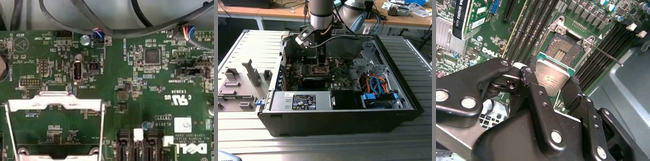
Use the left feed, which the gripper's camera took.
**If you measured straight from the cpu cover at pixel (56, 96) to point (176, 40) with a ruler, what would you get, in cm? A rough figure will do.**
About 10 centimeters

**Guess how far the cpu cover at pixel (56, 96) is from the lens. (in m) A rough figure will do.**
About 0.22 meters

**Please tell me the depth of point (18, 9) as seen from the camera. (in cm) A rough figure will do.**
About 25 centimeters

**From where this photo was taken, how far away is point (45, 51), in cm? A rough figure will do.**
About 23 centimeters

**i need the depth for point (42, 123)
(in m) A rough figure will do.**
About 0.22 meters

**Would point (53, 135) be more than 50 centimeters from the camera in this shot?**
No

